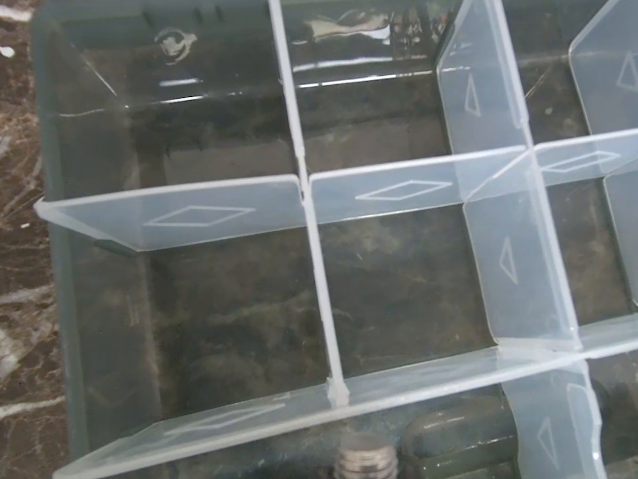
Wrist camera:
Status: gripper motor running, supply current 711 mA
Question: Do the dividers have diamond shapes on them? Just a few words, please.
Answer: Yes, they do.

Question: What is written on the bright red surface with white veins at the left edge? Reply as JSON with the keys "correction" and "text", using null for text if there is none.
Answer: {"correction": "The surface with white veins at the left edge is brown, not bright red.", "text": null}

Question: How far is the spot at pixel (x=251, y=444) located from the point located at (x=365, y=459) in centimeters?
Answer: 8.3 centimetres

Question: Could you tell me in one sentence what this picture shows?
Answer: A clear plastic organizer with translucent dividers forming several empty compartments sits on a brown, marbled surface, with a threaded metal piece visible at the bottom edge.

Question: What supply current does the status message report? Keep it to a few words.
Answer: 711 mA

